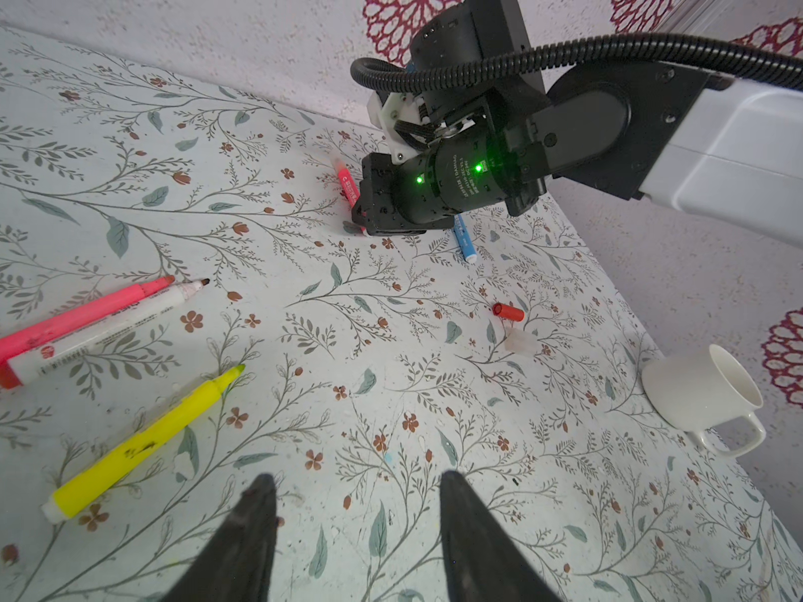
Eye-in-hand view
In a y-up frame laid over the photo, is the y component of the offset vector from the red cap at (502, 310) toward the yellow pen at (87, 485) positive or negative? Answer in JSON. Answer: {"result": "negative"}
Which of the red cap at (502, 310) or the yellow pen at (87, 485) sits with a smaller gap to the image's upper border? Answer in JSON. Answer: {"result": "the red cap"}
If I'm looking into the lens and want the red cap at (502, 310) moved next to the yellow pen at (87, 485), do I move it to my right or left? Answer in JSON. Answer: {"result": "right"}
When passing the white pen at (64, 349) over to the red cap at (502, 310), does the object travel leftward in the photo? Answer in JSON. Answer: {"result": "no"}
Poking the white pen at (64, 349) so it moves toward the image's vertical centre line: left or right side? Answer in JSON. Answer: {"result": "left"}
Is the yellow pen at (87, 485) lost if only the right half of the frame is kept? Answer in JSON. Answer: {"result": "yes"}
